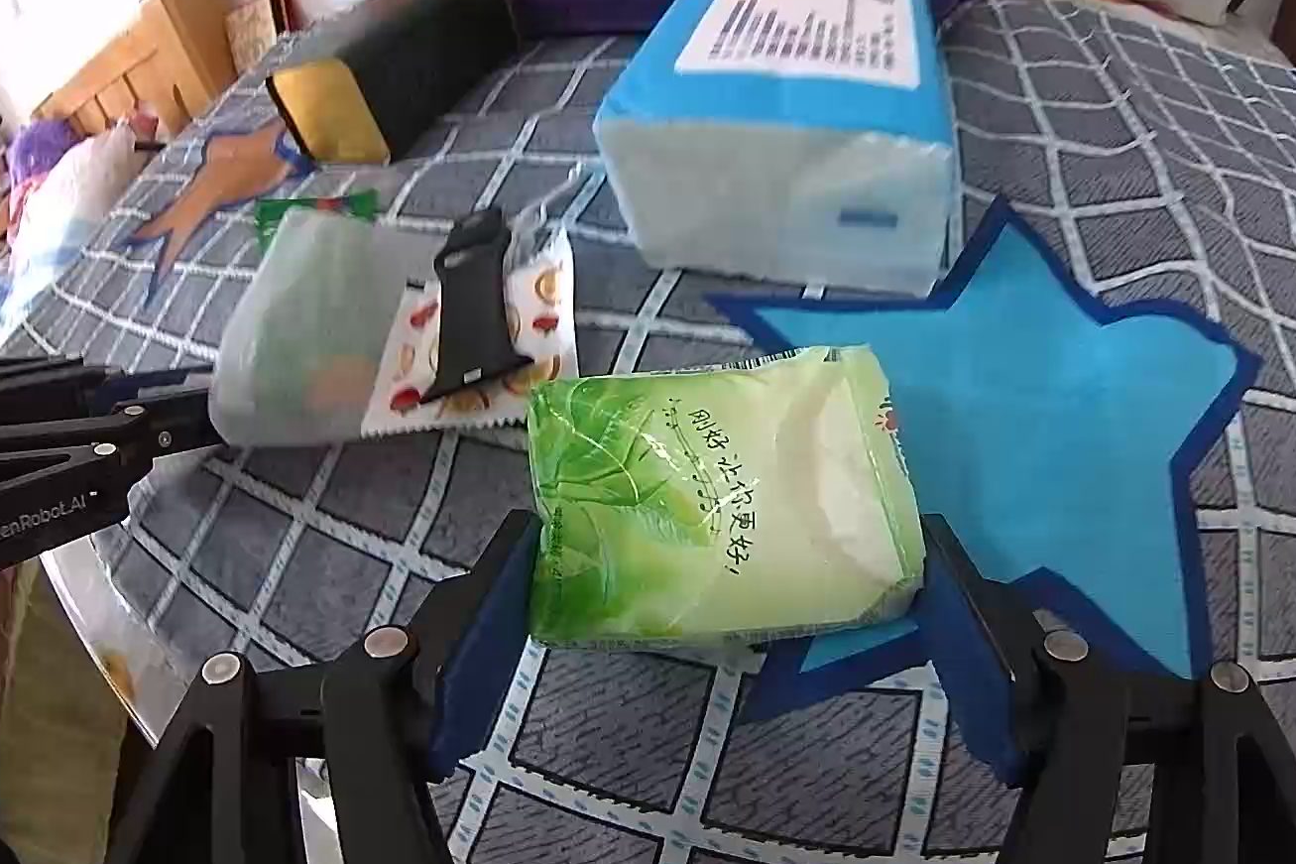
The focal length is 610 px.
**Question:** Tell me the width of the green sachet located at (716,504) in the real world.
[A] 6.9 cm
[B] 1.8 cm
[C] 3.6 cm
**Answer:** A

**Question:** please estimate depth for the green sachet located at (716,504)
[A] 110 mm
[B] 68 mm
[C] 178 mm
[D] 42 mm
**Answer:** A

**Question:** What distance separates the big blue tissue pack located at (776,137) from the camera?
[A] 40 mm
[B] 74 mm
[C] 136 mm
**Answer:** C

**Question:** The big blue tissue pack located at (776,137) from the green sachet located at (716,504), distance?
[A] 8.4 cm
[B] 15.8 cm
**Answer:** A

